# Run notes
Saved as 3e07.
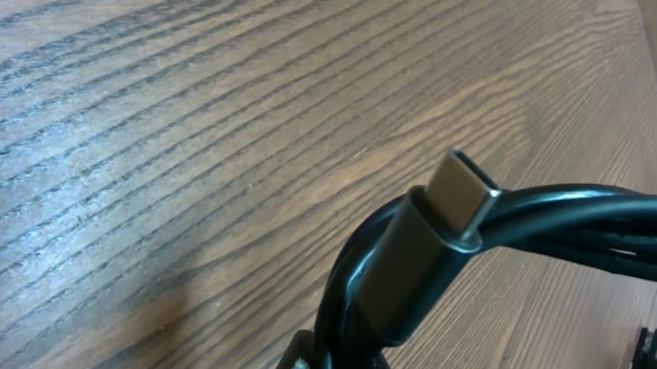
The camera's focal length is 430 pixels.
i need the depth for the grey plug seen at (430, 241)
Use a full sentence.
Seen from the camera, the grey plug seen at (430, 241) lies at a depth of 2.6 inches.
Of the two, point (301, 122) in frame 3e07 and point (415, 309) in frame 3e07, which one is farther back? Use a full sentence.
Of point (301, 122) in frame 3e07 and point (415, 309) in frame 3e07, the camera is farther from point (301, 122) in frame 3e07.
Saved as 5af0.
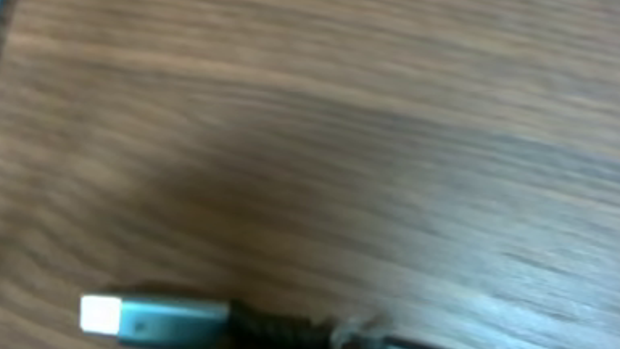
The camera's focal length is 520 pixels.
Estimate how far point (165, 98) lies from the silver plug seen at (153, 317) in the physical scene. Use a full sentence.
Measured point to point, the silver plug seen at (153, 317) and point (165, 98) are 2.0 inches apart.
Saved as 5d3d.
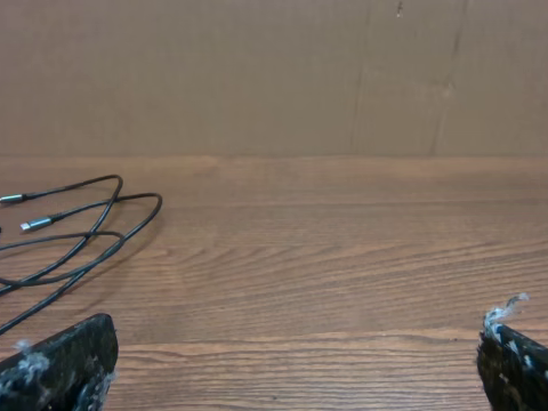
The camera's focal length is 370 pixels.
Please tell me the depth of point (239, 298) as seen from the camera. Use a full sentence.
Point (239, 298) lies at roughly 13.3 inches from the camera.
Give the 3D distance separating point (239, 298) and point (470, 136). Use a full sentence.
A string stretched from point (239, 298) to point (470, 136) would measure 19.9 inches.
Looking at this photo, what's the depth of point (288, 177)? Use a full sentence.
Point (288, 177) has a depth from the camera of 21.8 inches.
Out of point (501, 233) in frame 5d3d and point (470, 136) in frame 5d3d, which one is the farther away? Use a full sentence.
Between point (470, 136) in frame 5d3d and point (501, 233) in frame 5d3d, the one that lies farther from the camera is point (470, 136) in frame 5d3d.
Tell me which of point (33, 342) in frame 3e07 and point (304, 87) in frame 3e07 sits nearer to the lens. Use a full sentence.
Comparing how far point (33, 342) in frame 3e07 and point (304, 87) in frame 3e07 are from the camera, the nearer is point (33, 342) in frame 3e07.
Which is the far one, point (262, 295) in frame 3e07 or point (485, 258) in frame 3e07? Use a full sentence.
Looking at point (262, 295) in frame 3e07 and point (485, 258) in frame 3e07, the one further back is point (485, 258) in frame 3e07.
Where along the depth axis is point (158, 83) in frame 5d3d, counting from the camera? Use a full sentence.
Relative to the camera, point (158, 83) in frame 5d3d sits at a depth of 22.2 inches.
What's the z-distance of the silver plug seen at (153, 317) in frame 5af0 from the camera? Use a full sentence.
Relative to the camera, the silver plug seen at (153, 317) in frame 5af0 sits at a depth of 4.0 inches.
